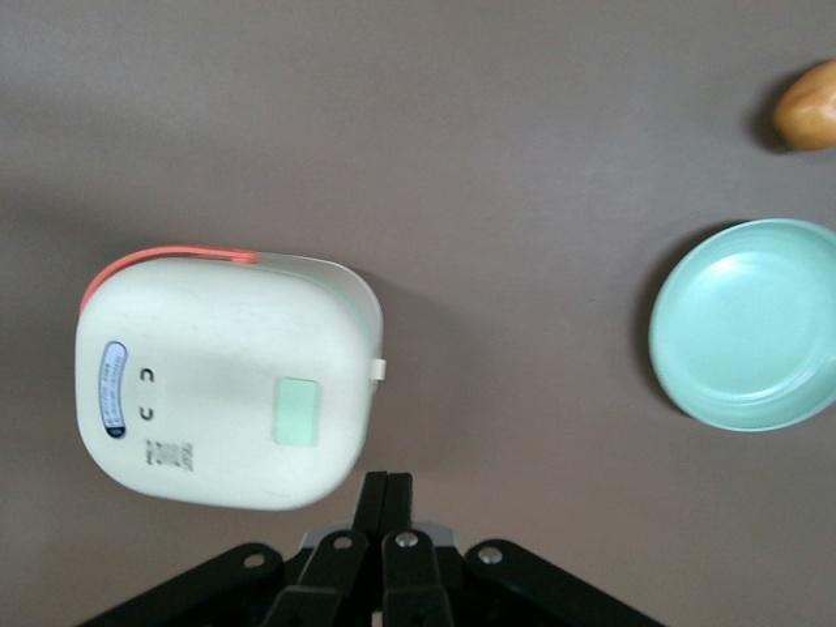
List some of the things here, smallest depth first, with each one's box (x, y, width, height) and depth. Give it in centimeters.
white plastic container: [76, 247, 309, 262]; 30.3 cm
light turquoise plate: [649, 219, 187, 212]; 46.8 cm

